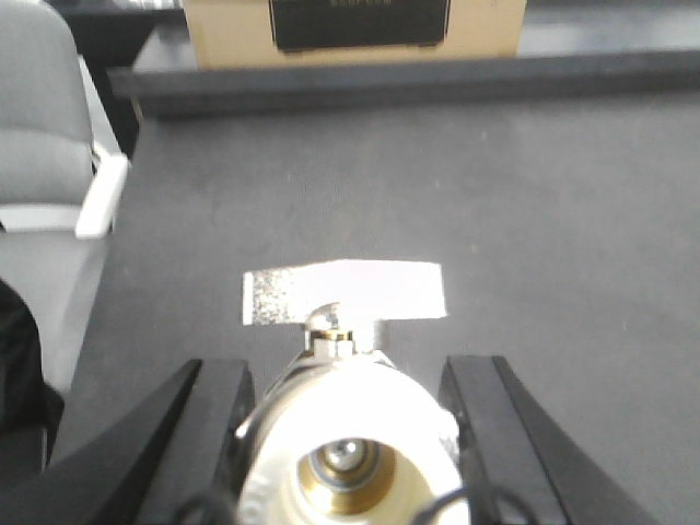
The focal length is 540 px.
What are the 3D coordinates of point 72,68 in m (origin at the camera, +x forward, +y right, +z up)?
(0.928, -0.455, 0.293)

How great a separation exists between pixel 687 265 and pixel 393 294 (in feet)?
1.836

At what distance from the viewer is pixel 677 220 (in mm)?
665

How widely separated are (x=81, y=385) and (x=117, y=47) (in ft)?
2.795

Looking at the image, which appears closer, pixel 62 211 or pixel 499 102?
pixel 499 102

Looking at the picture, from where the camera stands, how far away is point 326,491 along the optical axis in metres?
0.118

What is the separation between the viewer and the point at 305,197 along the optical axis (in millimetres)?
693

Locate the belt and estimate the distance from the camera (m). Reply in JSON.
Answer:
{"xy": [546, 219], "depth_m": 0.665}

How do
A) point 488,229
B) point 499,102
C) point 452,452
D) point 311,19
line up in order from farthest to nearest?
1. point 499,102
2. point 311,19
3. point 488,229
4. point 452,452

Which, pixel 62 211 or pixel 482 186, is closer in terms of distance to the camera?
pixel 482 186

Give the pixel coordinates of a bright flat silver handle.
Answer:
(345, 293)

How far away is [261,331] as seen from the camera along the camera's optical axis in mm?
551

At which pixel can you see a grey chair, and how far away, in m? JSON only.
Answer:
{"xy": [43, 132], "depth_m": 1.018}

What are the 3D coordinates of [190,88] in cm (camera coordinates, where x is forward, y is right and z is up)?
(74.9, -20.5, 21.0)

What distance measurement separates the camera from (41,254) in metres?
1.059

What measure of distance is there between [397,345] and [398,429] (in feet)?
1.503

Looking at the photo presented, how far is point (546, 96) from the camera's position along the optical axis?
815 millimetres

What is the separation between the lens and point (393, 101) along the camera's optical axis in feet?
2.623

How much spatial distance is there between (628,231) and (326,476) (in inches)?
25.25

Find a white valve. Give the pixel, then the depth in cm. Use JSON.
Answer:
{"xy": [350, 436], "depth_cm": 10.0}

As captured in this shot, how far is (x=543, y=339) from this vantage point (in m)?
0.551
